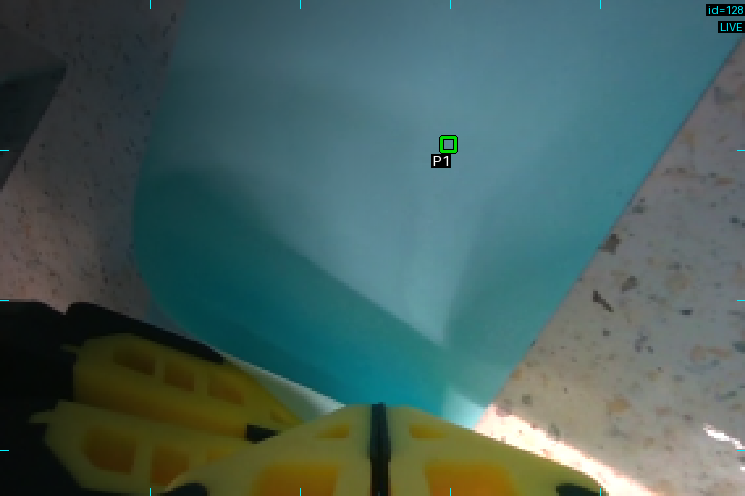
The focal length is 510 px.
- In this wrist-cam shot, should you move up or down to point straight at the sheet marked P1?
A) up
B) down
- A
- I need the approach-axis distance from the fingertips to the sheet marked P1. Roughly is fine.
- 2 centimeters.
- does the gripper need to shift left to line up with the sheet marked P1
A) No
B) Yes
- A
